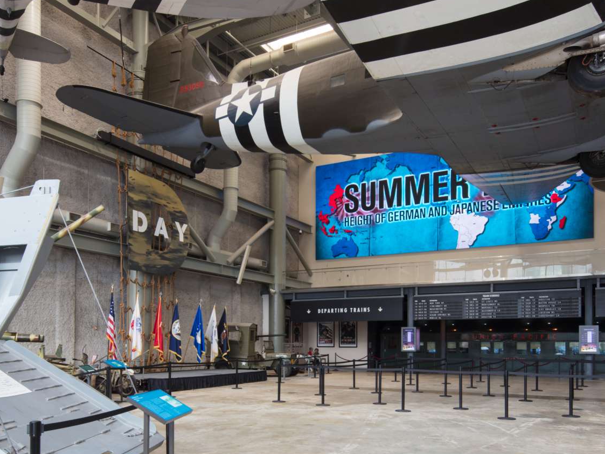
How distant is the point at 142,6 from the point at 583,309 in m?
15.3

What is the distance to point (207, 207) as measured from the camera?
21.1 meters

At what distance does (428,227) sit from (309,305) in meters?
5.43

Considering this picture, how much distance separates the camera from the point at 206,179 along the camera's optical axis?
20529mm

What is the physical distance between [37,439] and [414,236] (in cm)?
2100

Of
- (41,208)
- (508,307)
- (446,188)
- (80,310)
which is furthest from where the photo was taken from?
(446,188)

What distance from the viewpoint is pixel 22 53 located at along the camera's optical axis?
32.3 feet

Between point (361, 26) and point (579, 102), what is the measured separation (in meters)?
3.18

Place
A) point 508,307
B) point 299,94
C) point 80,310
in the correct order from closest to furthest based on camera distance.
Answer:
point 299,94
point 80,310
point 508,307

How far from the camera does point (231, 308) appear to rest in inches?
867

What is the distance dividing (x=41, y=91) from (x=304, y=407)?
946 cm

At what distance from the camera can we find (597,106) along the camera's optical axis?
7.38m

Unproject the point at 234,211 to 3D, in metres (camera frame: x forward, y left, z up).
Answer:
(21.15, 2.40, 0.57)

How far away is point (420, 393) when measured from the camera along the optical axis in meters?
13.7

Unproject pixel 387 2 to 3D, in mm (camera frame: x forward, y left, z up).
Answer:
(5301, -763, 2025)

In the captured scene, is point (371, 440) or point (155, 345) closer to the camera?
point (371, 440)

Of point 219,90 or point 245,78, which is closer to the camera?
point 219,90

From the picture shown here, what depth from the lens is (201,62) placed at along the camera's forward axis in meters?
12.4

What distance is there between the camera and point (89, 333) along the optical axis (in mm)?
15204

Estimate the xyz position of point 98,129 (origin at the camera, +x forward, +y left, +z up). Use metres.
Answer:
(15.98, 5.46, 2.62)

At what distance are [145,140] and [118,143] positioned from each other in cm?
475

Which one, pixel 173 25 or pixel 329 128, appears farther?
pixel 173 25

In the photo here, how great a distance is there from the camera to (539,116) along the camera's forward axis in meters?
7.42
